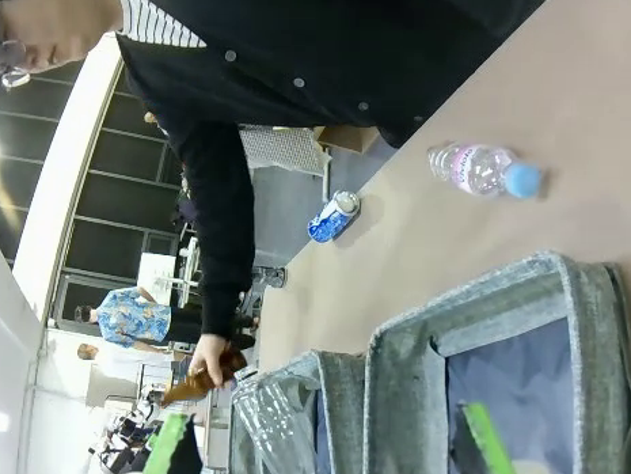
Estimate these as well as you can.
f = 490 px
The image puts the Can basket seen at x=615, y=363 at a depth of twenty-eight centimetres.
Measured from the camera, the point at x=29, y=253 is five hundred twenty-five centimetres away.
The camera depth at the point at x=626, y=179 is thirty-four centimetres.
The estimated depth of the point at x=111, y=386 from the camera is four hundred seventy-five centimetres.
From the lens, the point at x=270, y=287 is about one hundred thirty-one centimetres away.
